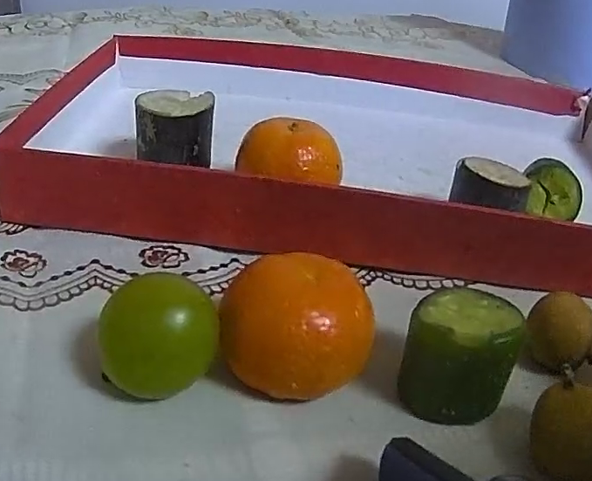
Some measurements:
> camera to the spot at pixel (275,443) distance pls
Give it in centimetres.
Maybe 16.6 cm.
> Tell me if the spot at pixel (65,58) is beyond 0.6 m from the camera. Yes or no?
no
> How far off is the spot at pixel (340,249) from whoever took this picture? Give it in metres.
Around 0.243 m.
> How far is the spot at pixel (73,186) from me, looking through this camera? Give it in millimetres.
It's 233 mm away.
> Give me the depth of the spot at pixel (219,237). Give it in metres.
About 0.243 m from the camera.
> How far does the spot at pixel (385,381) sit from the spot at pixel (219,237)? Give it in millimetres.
Around 86 mm, point to point.
